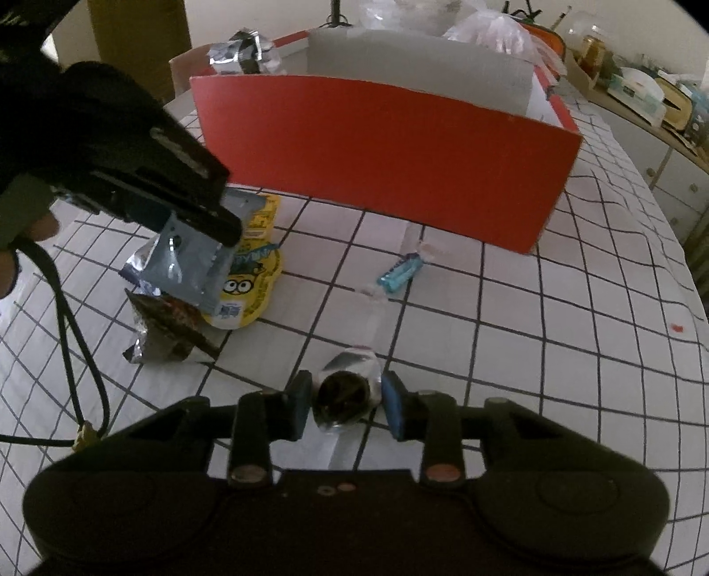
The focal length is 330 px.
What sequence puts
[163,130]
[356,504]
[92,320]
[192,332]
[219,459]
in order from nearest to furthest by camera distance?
1. [356,504]
2. [163,130]
3. [219,459]
4. [192,332]
5. [92,320]

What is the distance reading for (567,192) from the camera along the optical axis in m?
0.28

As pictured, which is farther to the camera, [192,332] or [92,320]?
[92,320]

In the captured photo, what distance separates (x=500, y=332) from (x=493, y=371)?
2.8 centimetres

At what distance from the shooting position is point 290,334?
0.621 ft

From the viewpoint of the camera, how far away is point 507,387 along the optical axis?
0.554ft

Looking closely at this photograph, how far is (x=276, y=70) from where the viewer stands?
175mm

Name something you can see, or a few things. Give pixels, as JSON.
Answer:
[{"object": "small clear-wrapped dark sweet", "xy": [343, 391]}]

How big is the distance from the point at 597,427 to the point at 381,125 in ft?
0.75

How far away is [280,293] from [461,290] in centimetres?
11.7

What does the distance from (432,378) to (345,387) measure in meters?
0.06

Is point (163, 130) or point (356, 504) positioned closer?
point (356, 504)

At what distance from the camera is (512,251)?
0.23m

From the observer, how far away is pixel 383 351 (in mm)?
183

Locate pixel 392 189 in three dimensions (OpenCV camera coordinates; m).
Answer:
(0.030, -0.079, 0.222)

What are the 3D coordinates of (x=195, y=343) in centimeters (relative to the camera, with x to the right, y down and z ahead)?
(-8.5, 2.3, 16.9)

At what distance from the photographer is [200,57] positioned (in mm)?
601

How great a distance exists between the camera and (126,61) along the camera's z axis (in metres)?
1.28
